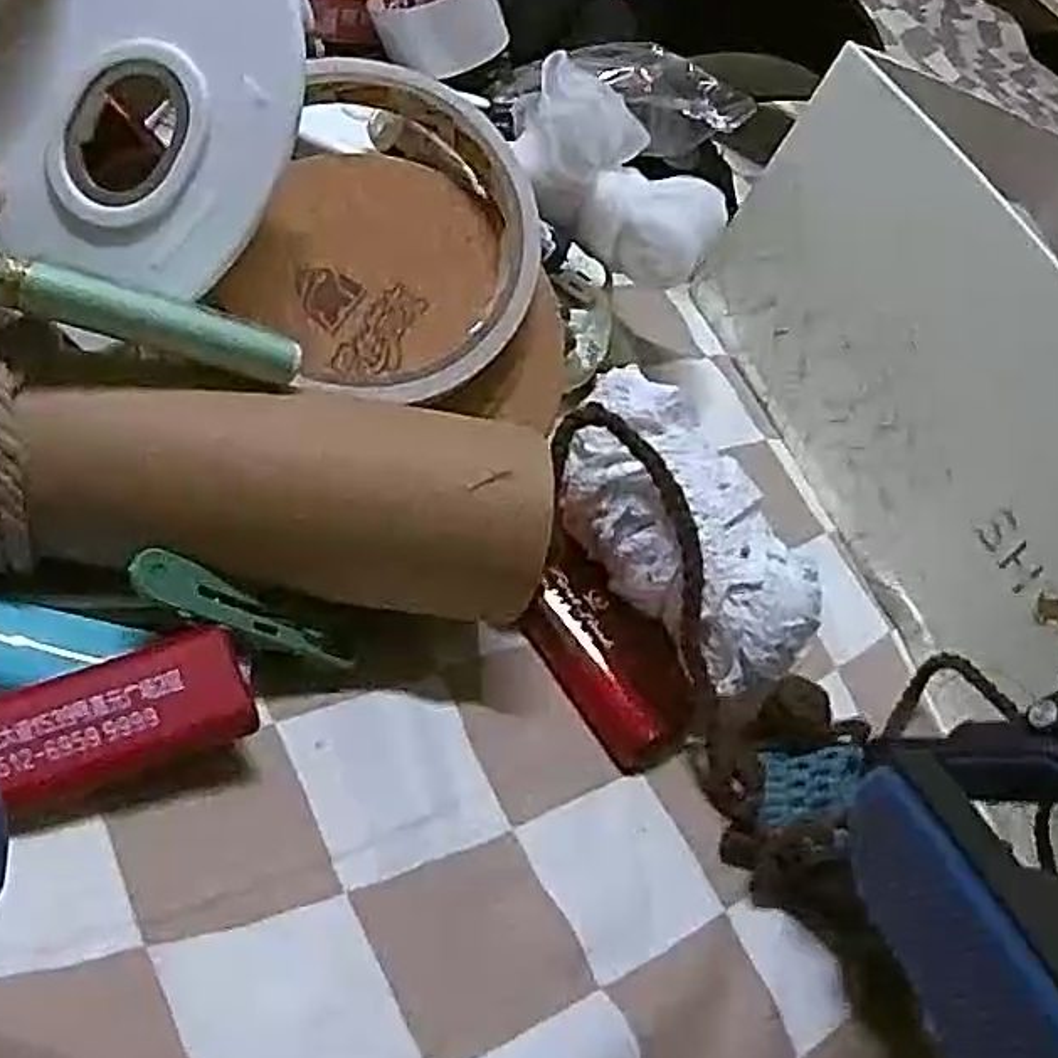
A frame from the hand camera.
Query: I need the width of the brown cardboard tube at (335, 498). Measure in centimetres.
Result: 3.5 cm
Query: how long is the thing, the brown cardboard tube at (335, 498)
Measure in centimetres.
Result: 9.7 cm
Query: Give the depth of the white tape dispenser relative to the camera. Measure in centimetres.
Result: 19.5 cm
